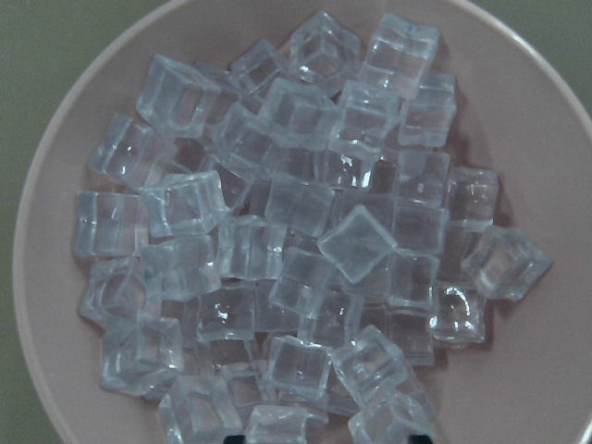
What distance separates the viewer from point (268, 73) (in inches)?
6.63

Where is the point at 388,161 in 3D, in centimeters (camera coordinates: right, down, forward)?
(3.8, -2.6, 17.8)

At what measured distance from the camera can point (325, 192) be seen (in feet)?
0.572

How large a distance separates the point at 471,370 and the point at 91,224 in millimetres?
161

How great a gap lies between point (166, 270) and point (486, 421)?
0.454 feet

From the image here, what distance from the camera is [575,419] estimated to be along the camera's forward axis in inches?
5.81

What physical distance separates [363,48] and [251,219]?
0.080 meters

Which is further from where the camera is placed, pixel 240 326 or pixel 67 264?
pixel 240 326

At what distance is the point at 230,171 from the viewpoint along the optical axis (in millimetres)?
170

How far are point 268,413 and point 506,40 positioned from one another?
0.158 meters

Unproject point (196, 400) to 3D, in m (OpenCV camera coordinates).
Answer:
(-0.036, 0.062, 0.153)

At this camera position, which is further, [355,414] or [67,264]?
[355,414]

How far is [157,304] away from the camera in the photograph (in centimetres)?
16.4

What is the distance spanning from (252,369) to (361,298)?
0.171ft

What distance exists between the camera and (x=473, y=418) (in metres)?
0.174

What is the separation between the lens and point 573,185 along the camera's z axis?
15.4 cm

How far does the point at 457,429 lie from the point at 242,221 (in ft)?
0.399

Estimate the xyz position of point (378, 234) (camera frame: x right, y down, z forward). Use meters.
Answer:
(0.033, 0.004, 0.171)

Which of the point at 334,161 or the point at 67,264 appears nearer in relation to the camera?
the point at 67,264

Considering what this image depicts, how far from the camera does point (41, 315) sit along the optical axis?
136mm

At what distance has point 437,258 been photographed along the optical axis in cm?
17.8
